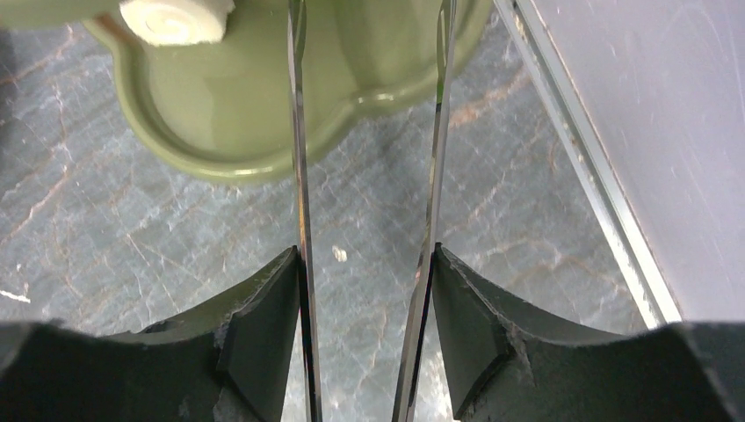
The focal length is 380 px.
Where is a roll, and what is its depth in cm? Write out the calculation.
Location: (171, 22)
Edge pixels: (126, 22), (226, 22)
Apparent span = 226 − 126 = 100 px
True span ≈ 6.2 cm
Distance from the camera = focal length × true span / apparent span = 380 × 6.2 / 100 = 23.6 cm
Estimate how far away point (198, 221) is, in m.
0.237
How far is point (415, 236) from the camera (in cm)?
22.6
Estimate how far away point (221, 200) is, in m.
0.238
